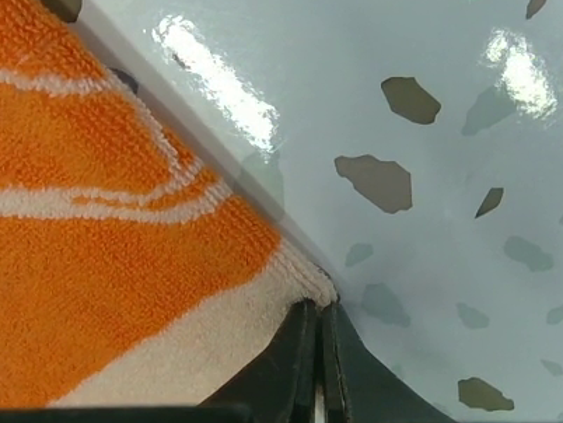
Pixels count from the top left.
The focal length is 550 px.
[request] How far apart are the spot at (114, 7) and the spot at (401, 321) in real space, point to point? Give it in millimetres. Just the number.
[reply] 103
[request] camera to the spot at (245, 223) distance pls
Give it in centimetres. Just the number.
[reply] 13.7
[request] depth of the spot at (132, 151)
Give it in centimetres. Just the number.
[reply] 13.1
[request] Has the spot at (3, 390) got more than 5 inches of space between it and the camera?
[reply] yes
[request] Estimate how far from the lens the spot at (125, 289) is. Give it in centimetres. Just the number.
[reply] 14.8
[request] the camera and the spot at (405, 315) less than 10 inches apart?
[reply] yes
